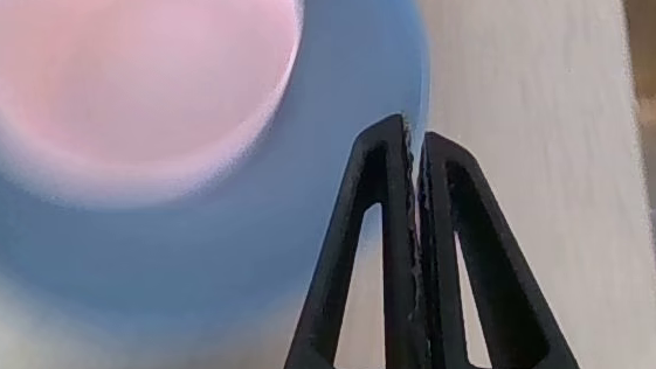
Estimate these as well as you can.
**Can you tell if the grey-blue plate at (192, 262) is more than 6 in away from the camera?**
yes

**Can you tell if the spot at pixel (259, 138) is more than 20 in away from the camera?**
no

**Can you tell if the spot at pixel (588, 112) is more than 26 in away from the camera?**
no

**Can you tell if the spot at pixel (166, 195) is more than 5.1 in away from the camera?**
yes

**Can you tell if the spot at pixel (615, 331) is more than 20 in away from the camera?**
no

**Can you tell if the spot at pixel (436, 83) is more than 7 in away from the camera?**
yes

